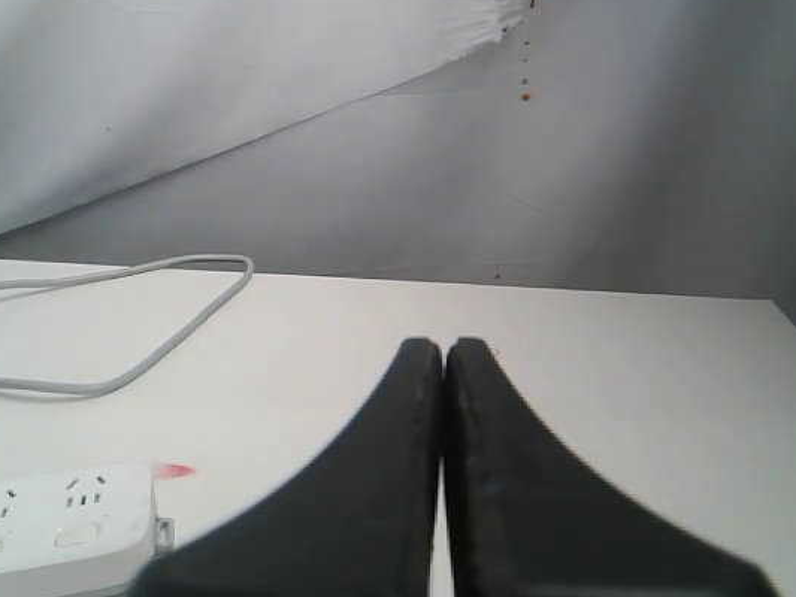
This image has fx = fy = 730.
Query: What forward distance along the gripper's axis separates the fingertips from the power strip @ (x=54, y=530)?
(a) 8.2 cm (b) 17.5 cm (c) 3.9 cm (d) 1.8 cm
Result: b
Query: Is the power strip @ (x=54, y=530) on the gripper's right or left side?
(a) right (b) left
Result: b
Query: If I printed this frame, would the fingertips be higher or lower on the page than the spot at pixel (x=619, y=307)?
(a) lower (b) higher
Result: a
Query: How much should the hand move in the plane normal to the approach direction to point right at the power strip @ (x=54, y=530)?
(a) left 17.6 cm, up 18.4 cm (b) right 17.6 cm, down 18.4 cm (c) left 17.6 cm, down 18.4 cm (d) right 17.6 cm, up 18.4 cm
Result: c
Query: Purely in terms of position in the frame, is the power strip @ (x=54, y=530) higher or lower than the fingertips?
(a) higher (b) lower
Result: b
